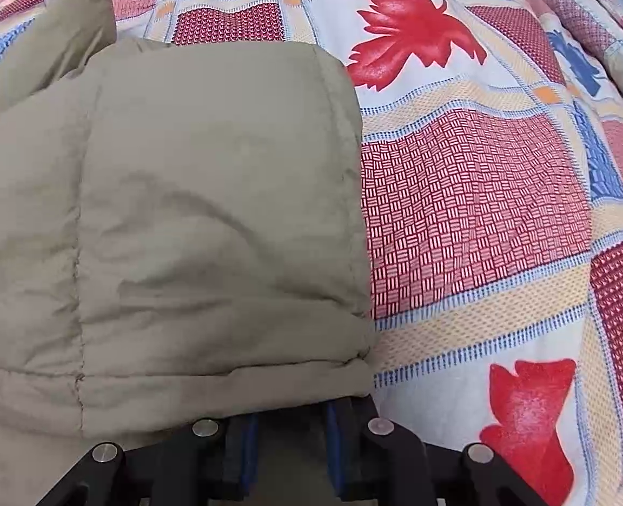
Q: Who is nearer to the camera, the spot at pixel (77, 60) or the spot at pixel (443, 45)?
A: The spot at pixel (77, 60)
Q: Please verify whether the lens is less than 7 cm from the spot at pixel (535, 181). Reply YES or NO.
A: NO
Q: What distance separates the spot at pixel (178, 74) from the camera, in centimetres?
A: 11.7 cm
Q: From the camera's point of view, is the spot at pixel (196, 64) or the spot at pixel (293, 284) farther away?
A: The spot at pixel (196, 64)
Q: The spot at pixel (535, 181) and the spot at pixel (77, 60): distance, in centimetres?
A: 28.0 cm
